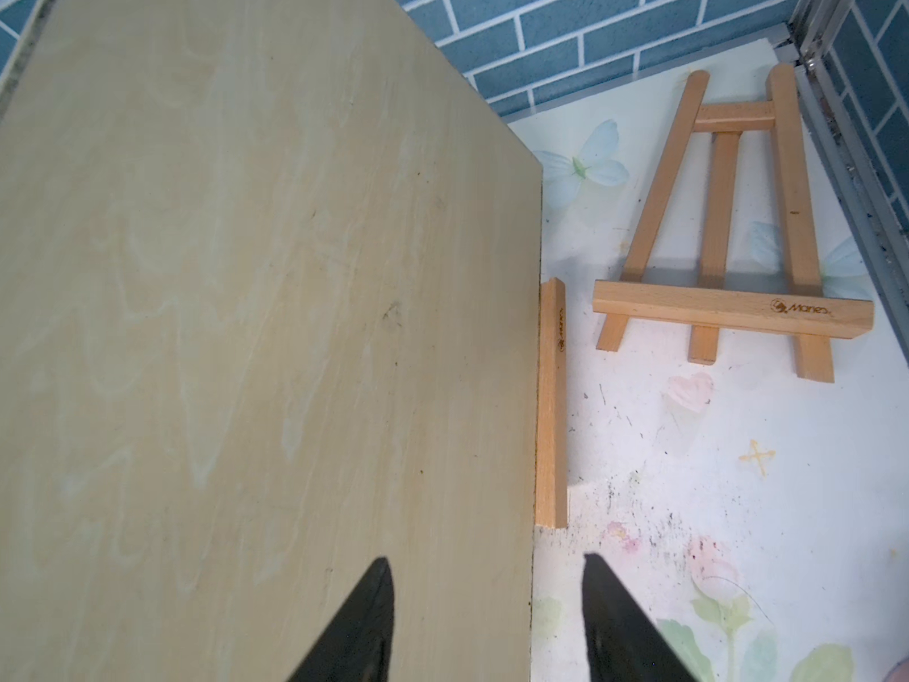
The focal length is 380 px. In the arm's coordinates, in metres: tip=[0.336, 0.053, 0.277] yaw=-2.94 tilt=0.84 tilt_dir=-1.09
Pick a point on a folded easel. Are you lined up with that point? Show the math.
Folded easel: at (731, 308)
Where the gripper would land if it went straight down: (562, 523)
Gap right in the picture: about 0.141 m
Gap up in the picture: about 0.150 m
Picture right, in the arm's axes = (cos(yaw), sin(yaw)) = (cos(-2.94), sin(-2.94)) = (-0.980, -0.200)
Picture up, in the arm's axes = (-sin(yaw), cos(yaw)) = (0.200, -0.980)
Move = gap right * picture right + gap up * picture up = 0.141 * (-0.980, -0.200) + 0.150 * (0.200, -0.980) = (-0.108, -0.175) m
Goal = tip + move = (0.336, 0.053) + (-0.108, -0.175) = (0.228, -0.122) m
Length of the move = sqrt((-0.108)^2 + (-0.175)^2) = 0.206 m
Lined up (within 0.02 m)? 0.206 >= 0.02, so no
